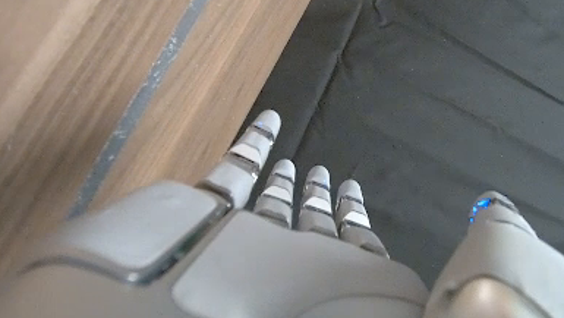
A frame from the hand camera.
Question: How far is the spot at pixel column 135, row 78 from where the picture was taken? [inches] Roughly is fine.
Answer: 9

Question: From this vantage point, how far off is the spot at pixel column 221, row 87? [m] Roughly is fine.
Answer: 0.36

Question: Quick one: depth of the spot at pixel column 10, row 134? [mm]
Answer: 170

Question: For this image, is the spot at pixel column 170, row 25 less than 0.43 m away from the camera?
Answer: Yep.

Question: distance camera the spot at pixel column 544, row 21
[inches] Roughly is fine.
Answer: 19

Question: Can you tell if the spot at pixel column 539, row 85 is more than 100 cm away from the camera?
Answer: Nope.

